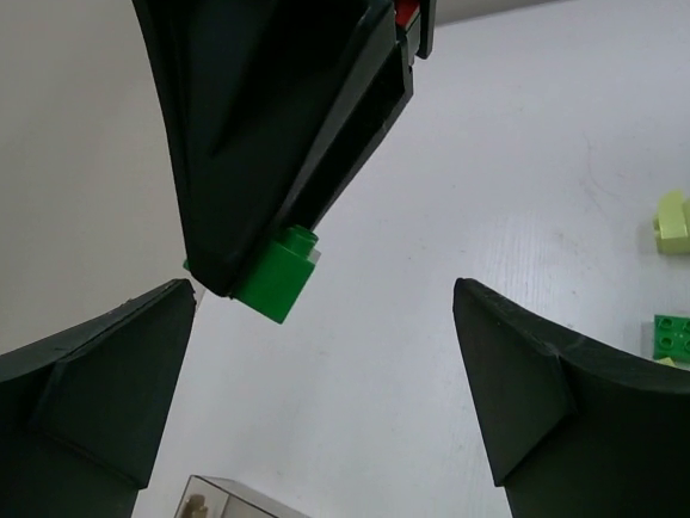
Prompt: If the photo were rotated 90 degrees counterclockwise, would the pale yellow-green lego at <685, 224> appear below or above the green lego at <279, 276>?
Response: Above

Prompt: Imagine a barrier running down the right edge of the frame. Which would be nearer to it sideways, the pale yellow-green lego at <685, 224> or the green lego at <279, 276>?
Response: The pale yellow-green lego

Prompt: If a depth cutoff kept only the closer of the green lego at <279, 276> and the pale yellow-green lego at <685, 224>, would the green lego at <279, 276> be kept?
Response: Yes

